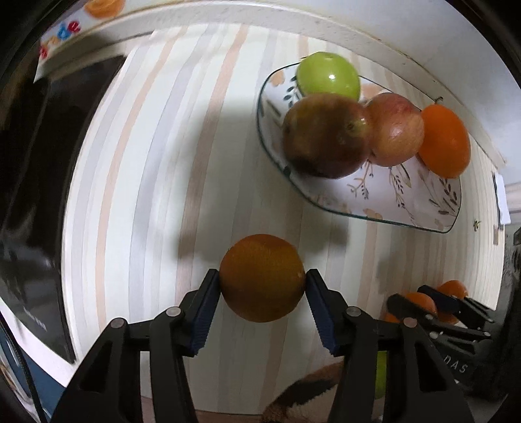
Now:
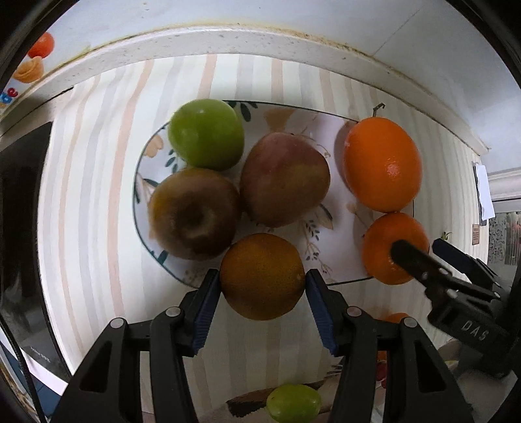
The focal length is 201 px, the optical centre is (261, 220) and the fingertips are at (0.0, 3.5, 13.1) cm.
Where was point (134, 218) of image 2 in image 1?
[257, 128]
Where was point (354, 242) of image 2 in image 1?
[425, 203]
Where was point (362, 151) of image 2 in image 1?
[433, 127]
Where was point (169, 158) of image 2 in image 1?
[286, 94]
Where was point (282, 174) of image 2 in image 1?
[405, 117]
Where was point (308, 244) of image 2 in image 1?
[396, 195]
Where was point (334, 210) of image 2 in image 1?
[411, 173]
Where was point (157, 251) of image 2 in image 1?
[283, 162]
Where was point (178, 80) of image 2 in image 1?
[277, 46]
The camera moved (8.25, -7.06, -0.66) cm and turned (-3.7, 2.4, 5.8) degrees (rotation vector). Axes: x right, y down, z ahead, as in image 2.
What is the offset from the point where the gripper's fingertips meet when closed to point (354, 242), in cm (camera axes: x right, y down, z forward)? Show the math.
Same point in image 1: (425, 203)
Lens distortion: too large to triangulate
Estimated depth: about 18.3 cm
Right of the camera: about 9.2 cm
Down from the camera: about 2.2 cm
Offset = (right, down, depth) - fingertips = (9.2, 2.2, 18.3) - (0.0, 3.5, 13.1) = (9.2, -1.3, 5.2) cm
Between the fingers? no
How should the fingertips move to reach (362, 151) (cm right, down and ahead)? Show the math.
Same point in image 1: (433, 127)
Lens distortion: too large to triangulate
Estimated depth: about 13.4 cm
Right of the camera: about 7.7 cm
Down from the camera: about -5.3 cm
Offset = (right, down, depth) - fingertips = (7.7, -5.3, 13.4) - (0.0, 3.5, 13.1) = (7.7, -8.8, 0.3) cm
Between the fingers? no
